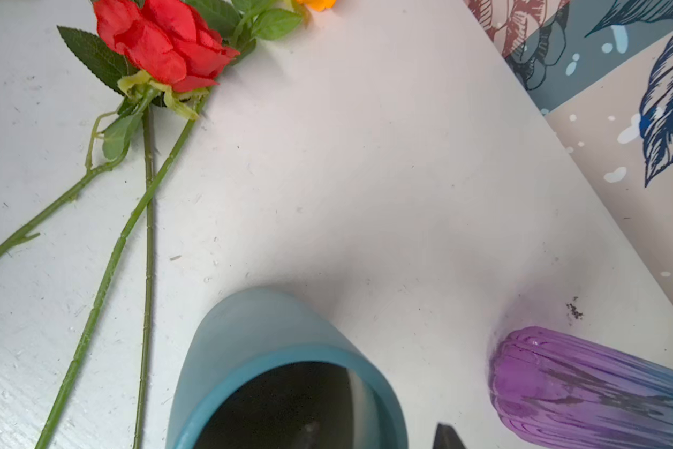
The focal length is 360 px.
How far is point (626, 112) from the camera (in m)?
0.418
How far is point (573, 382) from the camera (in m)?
0.304
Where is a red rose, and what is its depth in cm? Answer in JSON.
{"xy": [164, 37], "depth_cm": 23.7}
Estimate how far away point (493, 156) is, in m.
0.426
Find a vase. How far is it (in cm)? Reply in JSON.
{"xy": [581, 398], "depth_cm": 29.5}
